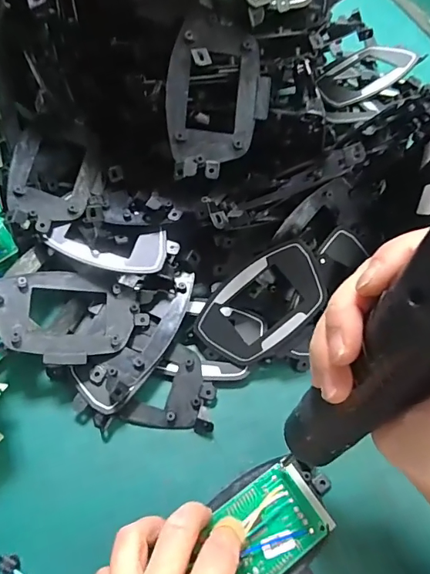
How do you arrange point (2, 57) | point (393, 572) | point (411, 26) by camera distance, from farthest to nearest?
point (411, 26) > point (2, 57) > point (393, 572)

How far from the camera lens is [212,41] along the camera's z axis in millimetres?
296

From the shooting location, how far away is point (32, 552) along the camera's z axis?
270mm

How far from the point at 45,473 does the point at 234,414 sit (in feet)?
0.444

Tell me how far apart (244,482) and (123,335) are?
0.133 meters

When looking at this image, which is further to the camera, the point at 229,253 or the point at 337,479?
the point at 229,253

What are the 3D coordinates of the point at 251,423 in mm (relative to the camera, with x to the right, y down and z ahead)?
(26, 98, 314)

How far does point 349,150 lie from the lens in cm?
26.6

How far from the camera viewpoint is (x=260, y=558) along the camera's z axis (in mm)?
267

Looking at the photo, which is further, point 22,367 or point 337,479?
point 22,367

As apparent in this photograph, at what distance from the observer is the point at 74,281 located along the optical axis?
0.329 m

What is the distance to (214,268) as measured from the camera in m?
0.352

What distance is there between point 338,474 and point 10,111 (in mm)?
359

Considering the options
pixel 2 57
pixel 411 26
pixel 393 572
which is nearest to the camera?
pixel 393 572

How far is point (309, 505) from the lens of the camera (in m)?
0.282

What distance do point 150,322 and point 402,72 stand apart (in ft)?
1.027

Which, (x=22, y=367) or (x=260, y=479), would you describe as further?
(x=22, y=367)

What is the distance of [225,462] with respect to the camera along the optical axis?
0.990 feet

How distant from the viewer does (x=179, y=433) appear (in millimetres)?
311

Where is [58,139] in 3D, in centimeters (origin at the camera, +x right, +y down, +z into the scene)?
(-13.4, -12.6, 36.2)

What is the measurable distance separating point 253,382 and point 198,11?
0.870 ft

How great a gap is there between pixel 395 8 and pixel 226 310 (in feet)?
1.829

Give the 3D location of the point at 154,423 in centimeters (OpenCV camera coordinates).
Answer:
(-4.3, 9.7, 31.1)
